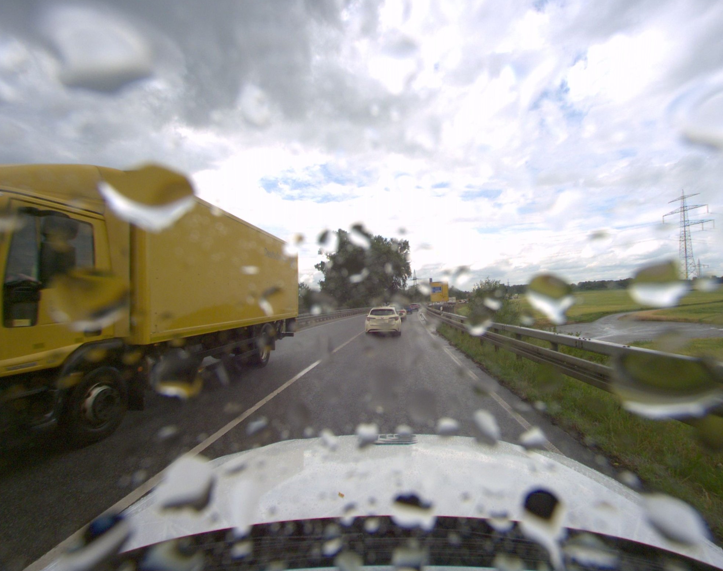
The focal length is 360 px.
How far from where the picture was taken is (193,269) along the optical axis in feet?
19.0

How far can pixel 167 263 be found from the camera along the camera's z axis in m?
5.48

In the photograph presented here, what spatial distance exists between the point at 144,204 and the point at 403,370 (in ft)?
19.3

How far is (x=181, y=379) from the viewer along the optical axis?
18.9 feet

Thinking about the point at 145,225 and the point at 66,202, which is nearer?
the point at 66,202

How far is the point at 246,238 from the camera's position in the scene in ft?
25.8

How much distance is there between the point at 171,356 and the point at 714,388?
87.0ft

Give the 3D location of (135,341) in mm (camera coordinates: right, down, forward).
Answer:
(-2930, 734, 4814)

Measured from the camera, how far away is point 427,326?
22.6 m

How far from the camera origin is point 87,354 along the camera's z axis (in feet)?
13.6

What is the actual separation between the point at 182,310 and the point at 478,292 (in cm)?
1723

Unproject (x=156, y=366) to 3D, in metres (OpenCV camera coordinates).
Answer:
(-2.79, 1.10, 5.00)

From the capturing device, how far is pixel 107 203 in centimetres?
483

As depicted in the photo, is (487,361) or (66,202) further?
(487,361)

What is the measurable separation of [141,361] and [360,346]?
8.56m

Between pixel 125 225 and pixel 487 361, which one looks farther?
pixel 487 361

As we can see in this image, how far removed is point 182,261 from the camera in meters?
5.66

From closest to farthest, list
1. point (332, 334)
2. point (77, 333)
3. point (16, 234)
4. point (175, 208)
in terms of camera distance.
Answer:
point (77, 333) → point (16, 234) → point (175, 208) → point (332, 334)

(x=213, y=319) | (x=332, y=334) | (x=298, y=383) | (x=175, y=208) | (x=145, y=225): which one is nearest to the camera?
(x=145, y=225)

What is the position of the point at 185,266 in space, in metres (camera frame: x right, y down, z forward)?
(-2.69, -0.29, 5.66)

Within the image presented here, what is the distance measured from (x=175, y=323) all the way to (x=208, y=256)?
125 cm

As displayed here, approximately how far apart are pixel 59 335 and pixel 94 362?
50 centimetres

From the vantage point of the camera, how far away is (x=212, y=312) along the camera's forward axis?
250 inches
